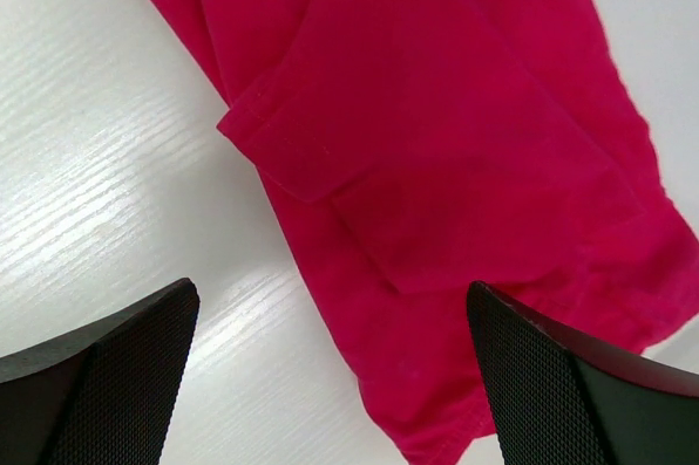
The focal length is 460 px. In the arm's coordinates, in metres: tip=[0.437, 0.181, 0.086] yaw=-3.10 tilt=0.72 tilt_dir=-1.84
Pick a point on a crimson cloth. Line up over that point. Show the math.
Crimson cloth: at (433, 116)
Where the gripper would land: (295, 250)
Offset right in the picture ~ 0.058 m
Offset up in the picture ~ 0.059 m
Picture right, in the arm's axes = (cos(yaw), sin(yaw)) = (cos(-3.10), sin(-3.10)) = (-0.999, -0.042)
Picture up, in the arm's axes = (-sin(yaw), cos(yaw)) = (0.042, -0.999)
Move = offset right * picture right + offset up * picture up = 0.058 * (-0.999, -0.042) + 0.059 * (0.042, -0.999) = (-0.055, -0.061) m
New position = tip + move = (0.437, 0.181) + (-0.055, -0.061) = (0.382, 0.120) m
Distance to move = sqrt((-0.055)**2 + (-0.061)**2) = 0.082 m
Lined up before moving (within 0.02 m)? 0.082 >= 0.02, so no
